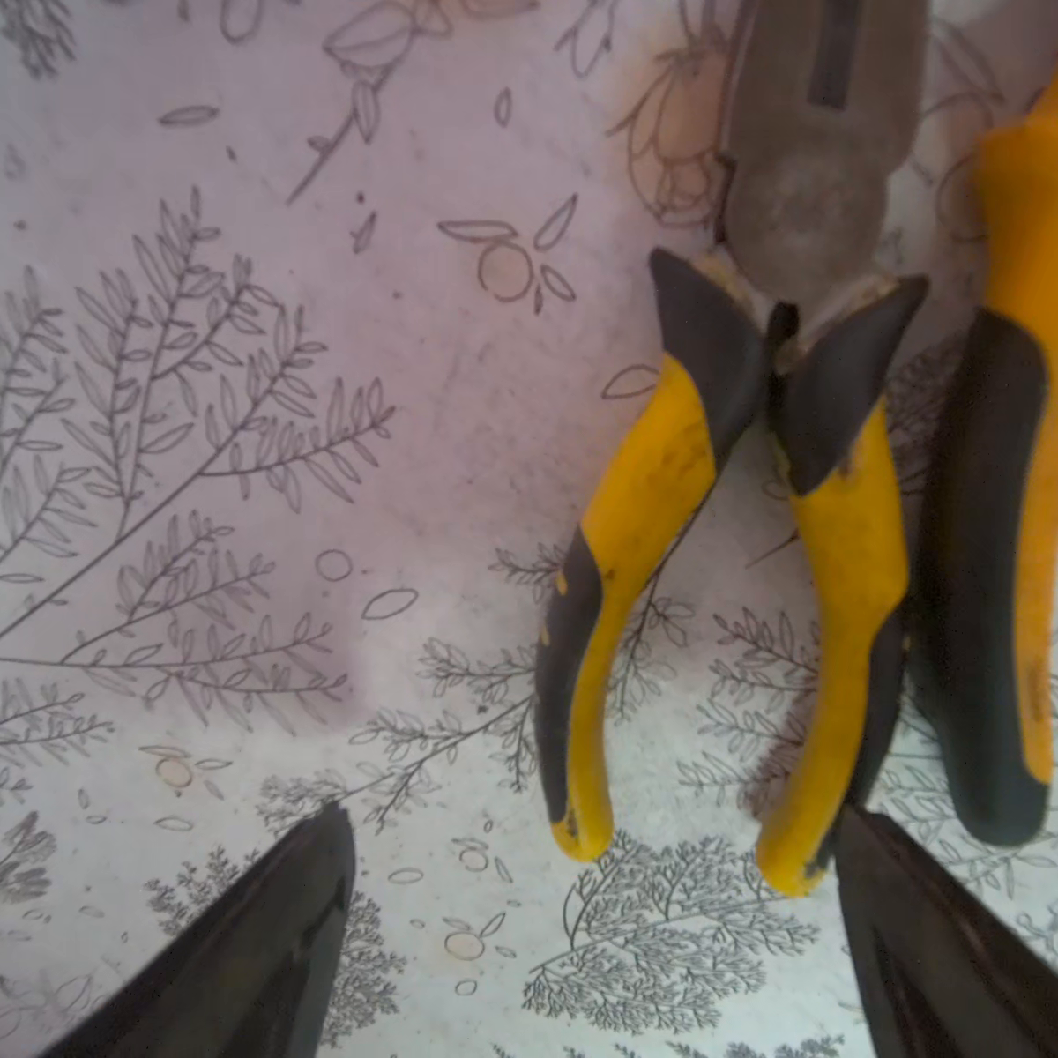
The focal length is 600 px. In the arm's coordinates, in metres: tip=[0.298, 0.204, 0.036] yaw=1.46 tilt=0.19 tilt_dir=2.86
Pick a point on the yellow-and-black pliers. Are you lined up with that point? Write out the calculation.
Yellow-and-black pliers: pixel (820, 119)
Spot straight below the gripper: (587, 816)
Offset right in the picture ≈ 0.025 m
Offset up in the picture ≈ 0.096 m
Picture right, in the arm's axes = (cos(yaw), sin(yaw)) = (cos(1.46), sin(1.46)) = (0.111, 0.994)
Picture up, in the arm's axes = (-sin(yaw), cos(yaw)) = (-0.994, 0.111)
Move = offset right × picture right + offset up × picture up = 0.025 × (0.111, 0.994) + 0.096 × (-0.994, 0.111) = (-0.093, 0.036) m
Target = tip + move = (0.298, 0.204) + (-0.093, 0.036) = (0.205, 0.240) m
Length of the move = √((-0.093)² + 0.036²) = 0.100 m
Lined up (within 0.02 m)? 0.100 ≥ 0.02, so no
